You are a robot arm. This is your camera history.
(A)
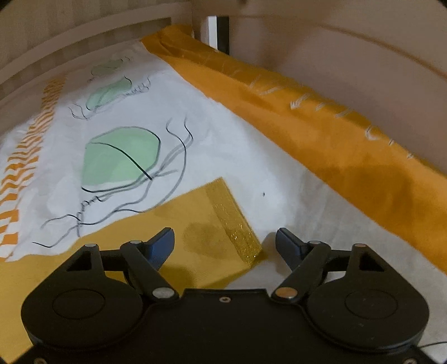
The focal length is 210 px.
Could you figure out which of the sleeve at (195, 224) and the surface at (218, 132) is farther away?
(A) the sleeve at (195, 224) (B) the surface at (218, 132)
(B)
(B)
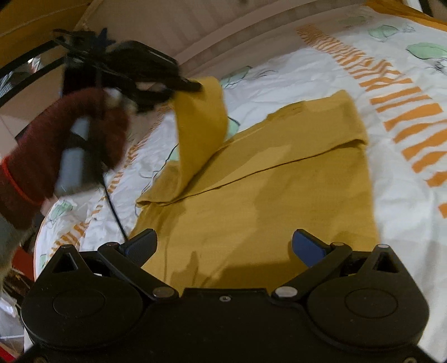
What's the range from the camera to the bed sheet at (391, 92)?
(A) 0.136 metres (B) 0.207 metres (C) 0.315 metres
(B)
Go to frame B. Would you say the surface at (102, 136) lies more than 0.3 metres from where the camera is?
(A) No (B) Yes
(A)
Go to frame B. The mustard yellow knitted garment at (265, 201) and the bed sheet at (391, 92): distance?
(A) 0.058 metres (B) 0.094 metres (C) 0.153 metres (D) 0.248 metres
(D)
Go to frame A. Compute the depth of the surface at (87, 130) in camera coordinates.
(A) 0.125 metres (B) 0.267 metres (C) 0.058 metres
(B)
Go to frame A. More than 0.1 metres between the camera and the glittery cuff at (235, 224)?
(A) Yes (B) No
(A)
